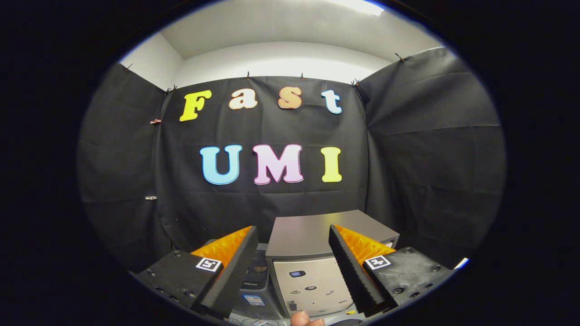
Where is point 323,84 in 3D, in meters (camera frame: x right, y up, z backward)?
(0.286, 0.937, -1.204)

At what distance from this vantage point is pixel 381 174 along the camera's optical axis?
1.091 meters

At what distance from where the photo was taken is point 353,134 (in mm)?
1199

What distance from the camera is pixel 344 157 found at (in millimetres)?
1160

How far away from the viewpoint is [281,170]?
1043 mm

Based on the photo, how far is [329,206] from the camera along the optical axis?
1.107m

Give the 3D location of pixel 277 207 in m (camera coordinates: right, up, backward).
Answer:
(-0.116, -0.315, -1.019)

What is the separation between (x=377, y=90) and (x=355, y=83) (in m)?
0.353

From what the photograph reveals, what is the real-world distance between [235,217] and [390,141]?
4.490 ft

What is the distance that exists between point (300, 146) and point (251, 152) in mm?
357

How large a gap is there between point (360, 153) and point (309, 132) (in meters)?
0.500

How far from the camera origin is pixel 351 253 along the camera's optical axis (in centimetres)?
8.9

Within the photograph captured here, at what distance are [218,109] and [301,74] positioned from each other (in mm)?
887

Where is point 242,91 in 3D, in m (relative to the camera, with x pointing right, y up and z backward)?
(-0.433, 0.748, -1.031)

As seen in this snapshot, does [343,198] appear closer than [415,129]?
No

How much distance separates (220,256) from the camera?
0.265ft

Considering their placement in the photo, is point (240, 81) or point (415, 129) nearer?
point (415, 129)

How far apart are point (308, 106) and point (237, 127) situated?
0.610 m

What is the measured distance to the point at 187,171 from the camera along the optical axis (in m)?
0.917

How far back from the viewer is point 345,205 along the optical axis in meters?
1.139
